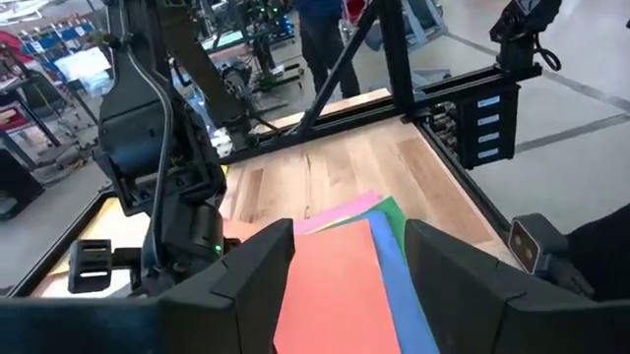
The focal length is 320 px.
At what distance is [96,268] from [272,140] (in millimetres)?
466

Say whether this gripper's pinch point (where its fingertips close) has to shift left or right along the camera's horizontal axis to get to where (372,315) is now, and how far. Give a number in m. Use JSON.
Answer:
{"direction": "right", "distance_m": 0.048}

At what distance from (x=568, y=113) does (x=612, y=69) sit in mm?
626

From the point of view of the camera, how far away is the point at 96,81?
3576 mm

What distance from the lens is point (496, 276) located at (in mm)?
66

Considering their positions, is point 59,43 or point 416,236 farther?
point 59,43

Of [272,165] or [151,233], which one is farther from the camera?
[272,165]

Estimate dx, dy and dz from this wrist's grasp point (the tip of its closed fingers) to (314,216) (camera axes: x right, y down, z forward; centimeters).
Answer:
(-1.4, 3.8, 38.2)

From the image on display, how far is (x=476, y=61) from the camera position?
102.00 inches

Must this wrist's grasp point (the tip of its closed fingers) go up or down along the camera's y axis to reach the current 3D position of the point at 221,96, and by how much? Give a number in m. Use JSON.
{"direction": "up", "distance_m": 0.179}

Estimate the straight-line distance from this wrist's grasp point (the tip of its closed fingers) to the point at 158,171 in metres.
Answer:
0.187

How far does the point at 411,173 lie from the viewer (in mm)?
513

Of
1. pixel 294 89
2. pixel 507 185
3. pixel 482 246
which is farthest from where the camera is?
pixel 294 89

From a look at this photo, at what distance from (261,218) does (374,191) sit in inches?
7.45

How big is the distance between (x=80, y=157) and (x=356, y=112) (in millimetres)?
4242

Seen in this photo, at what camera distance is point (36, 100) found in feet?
12.295

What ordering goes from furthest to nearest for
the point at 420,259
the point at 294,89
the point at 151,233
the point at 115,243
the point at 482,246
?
the point at 294,89 > the point at 115,243 > the point at 482,246 > the point at 151,233 > the point at 420,259

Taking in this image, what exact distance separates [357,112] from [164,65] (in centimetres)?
48.9

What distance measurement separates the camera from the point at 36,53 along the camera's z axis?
3593 millimetres

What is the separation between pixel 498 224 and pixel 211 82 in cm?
50.9

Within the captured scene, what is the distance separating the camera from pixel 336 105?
0.795 metres

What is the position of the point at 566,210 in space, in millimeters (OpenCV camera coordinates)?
(1043, 131, 1319)

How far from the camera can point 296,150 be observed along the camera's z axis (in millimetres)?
690

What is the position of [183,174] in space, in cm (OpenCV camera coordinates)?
(-10.9, -0.4, 25.9)

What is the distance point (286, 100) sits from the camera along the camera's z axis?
320.7cm

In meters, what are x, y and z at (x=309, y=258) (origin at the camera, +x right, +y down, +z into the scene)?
(-0.010, 0.103, 0.420)
